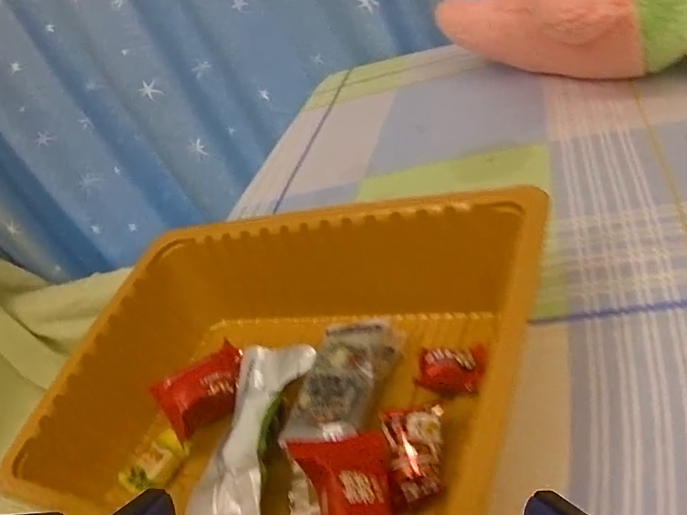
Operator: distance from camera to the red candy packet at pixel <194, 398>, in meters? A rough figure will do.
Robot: 0.35m or so.
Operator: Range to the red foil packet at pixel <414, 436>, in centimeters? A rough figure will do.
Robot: I'd say 28cm.
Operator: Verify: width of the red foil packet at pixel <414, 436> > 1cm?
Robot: yes
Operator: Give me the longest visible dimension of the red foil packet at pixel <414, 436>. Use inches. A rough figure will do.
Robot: My estimate is 2in.
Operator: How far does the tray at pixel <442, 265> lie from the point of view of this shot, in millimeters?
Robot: Roughly 338mm from the viewpoint.
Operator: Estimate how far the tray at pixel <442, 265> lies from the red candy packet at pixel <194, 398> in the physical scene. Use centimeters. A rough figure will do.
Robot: Around 16cm, point to point.
